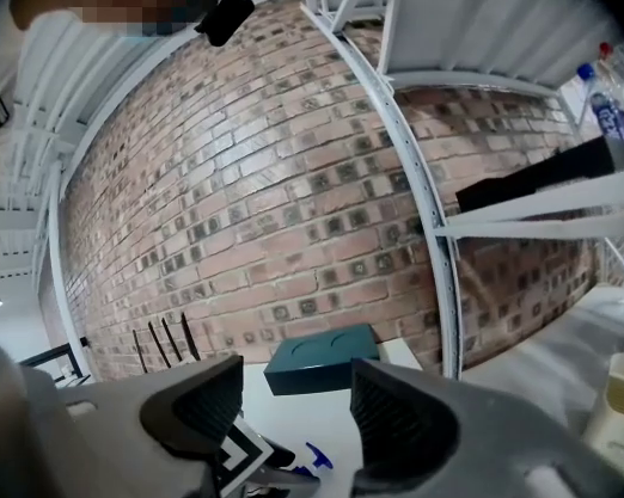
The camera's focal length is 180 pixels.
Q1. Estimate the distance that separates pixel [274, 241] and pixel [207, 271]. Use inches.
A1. About 9.2 in.

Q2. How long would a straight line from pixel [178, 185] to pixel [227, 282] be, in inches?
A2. Best guess: 14.8 in.

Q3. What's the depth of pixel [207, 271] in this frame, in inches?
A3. Depth: 19.1 in.

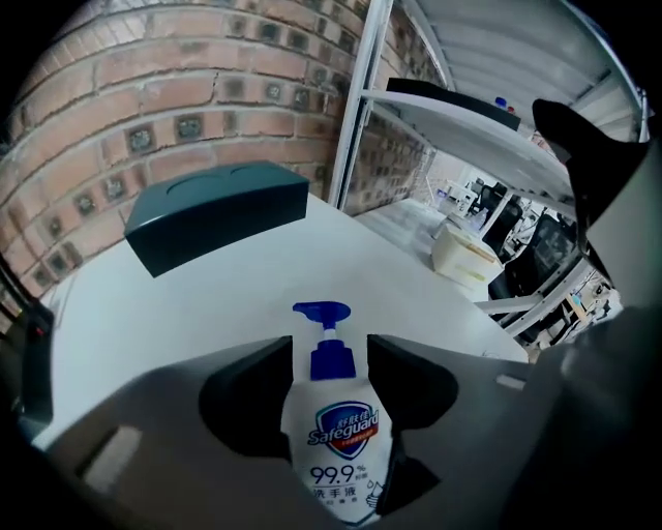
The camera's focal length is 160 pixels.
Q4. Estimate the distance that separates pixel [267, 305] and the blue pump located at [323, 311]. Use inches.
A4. About 2.3 in.

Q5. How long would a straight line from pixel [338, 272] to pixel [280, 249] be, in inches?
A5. Best guess: 3.1 in.

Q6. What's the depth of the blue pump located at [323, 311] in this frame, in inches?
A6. Depth: 4.7 in.

